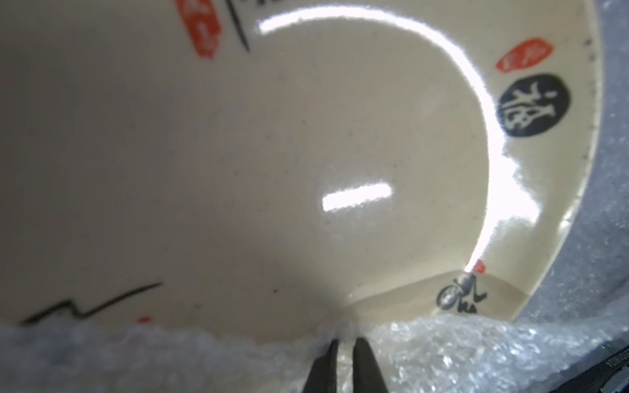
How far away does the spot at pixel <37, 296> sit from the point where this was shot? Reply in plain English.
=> The spot at pixel <37, 296> lies at roughly 74 mm from the camera.
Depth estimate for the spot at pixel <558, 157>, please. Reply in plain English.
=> The spot at pixel <558, 157> is at a depth of 81 mm.
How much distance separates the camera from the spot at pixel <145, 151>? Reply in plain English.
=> The spot at pixel <145, 151> lies at roughly 66 mm from the camera.
